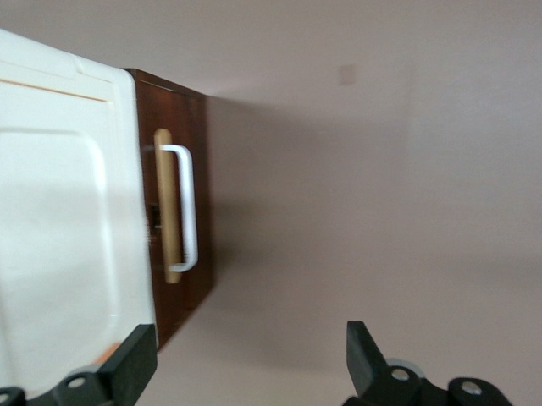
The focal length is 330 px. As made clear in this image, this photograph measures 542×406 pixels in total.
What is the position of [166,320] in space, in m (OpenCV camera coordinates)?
(-0.144, 0.151, 0.440)

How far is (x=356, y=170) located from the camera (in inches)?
20.39

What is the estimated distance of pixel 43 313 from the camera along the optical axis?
0.268m

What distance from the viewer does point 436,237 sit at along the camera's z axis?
51.3 centimetres

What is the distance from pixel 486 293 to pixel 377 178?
25.0 centimetres

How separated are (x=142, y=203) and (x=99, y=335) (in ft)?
0.478

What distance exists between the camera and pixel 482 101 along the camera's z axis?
46.3 cm

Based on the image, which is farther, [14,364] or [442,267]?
[442,267]

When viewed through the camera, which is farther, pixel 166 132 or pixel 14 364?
pixel 166 132

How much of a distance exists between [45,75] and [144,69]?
1.067 ft

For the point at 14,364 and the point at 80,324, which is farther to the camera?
the point at 80,324

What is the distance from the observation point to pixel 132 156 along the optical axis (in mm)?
362

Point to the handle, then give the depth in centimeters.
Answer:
(189, 207), 43.9 centimeters

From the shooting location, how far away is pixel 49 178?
0.875 feet

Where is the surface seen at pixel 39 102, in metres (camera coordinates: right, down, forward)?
(-0.184, -0.082, 0.256)

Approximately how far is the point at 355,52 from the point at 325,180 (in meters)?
0.195

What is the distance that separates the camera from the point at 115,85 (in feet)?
1.092

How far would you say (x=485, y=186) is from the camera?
1.589 ft
